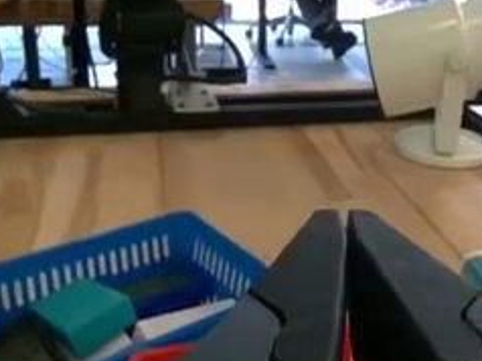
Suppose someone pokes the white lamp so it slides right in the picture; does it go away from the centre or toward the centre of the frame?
Away from the centre.
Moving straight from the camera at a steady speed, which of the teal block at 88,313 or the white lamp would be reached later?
The white lamp.
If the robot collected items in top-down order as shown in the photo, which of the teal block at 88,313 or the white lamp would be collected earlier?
The white lamp.
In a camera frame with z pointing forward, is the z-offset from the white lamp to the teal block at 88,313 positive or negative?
Negative.
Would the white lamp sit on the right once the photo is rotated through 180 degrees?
No.
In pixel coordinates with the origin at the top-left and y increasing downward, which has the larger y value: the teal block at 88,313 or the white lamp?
The teal block.
